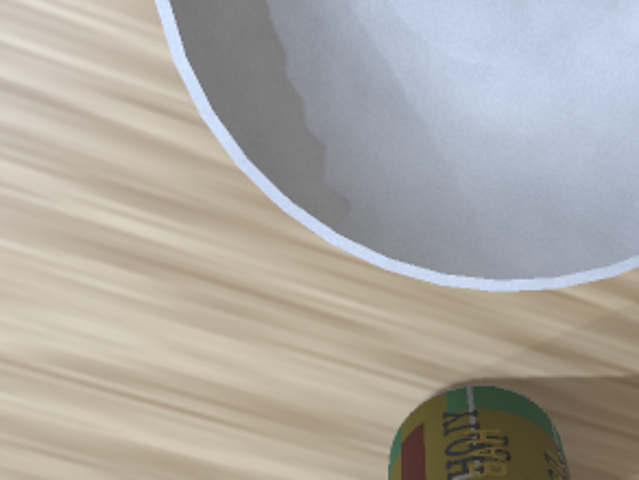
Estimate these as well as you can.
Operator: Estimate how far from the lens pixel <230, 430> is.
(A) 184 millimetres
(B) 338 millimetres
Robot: B
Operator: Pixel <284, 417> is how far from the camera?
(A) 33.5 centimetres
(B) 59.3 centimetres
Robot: A
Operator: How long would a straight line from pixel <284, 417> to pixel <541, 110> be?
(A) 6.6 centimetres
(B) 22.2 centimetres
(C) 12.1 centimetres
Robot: C
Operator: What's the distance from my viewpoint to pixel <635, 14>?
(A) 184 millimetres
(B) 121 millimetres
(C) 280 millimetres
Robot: C
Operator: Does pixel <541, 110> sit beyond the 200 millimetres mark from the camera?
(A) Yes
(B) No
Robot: A
